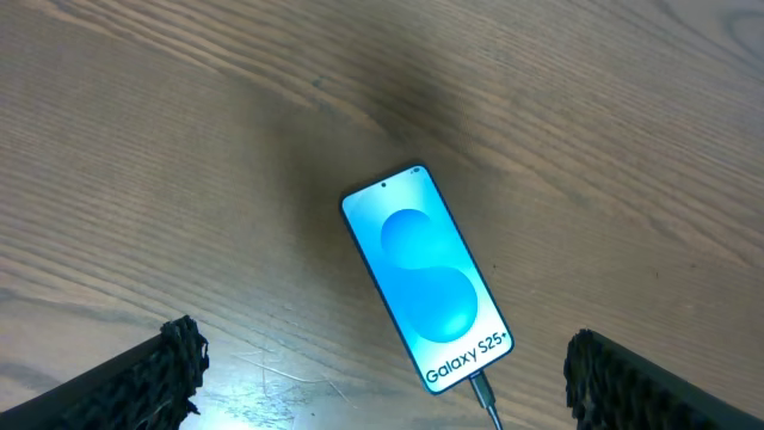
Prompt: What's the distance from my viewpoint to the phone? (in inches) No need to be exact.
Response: About 11 in from the camera.

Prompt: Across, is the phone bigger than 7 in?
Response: nope

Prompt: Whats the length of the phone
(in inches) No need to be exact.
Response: My estimate is 6 in.

